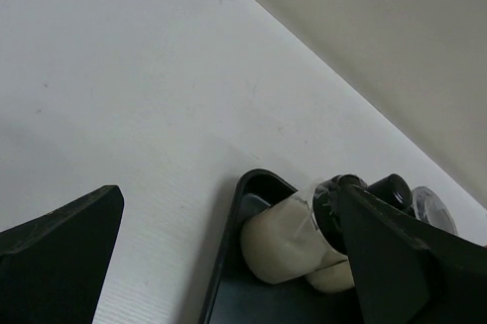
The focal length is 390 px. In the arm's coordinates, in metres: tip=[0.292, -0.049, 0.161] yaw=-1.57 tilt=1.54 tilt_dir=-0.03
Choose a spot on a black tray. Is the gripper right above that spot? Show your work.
Black tray: pixel (251, 318)
Going straight down, the gripper lands at: (81, 289)
Error right in the picture ≈ 0.138 m
Error up in the picture ≈ 0.003 m
Picture right, in the arm's axes = (cos(yaw), sin(yaw)) = (cos(-1.57), sin(-1.57)) = (0.001, -1.000)
Picture up, in the arm's axes = (-sin(yaw), cos(yaw)) = (1.000, 0.001)
Move = error right · picture right + error up · picture up = 0.138 · (0.001, -1.000) + 0.003 · (1.000, 0.001) = (0.003, -0.138) m
Goal = tip + move = (0.292, -0.049) + (0.003, -0.138) = (0.295, -0.187) m
Distance to move = √(0.003² + (-0.138)²) = 0.138 m
Lined up (within 0.02 m)? 0.138 ≥ 0.02, so no
